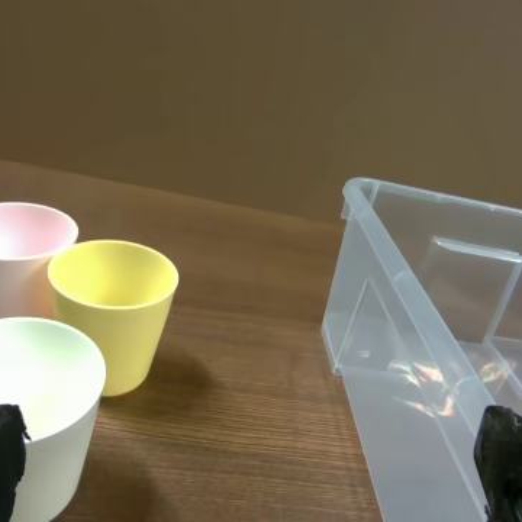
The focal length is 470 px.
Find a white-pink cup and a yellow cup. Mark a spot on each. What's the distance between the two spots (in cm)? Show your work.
White-pink cup: at (9, 237), depth ~ 31.9 cm
Yellow cup: at (112, 276), depth ~ 32.4 cm
Gap across the image ~ 7.4 cm
Depth gap = 32.4 - 31.9 = 0.5 cm
Total distance = sqrt(gap across the image**2 + depth gap**2) = sqrt(7.4**2 + 0.5**2) = 7.4 cm
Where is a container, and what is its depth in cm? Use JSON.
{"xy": [508, 306], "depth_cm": 46.0}
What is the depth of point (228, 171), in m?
0.60
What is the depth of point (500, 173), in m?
0.61
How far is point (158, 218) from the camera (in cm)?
54.3
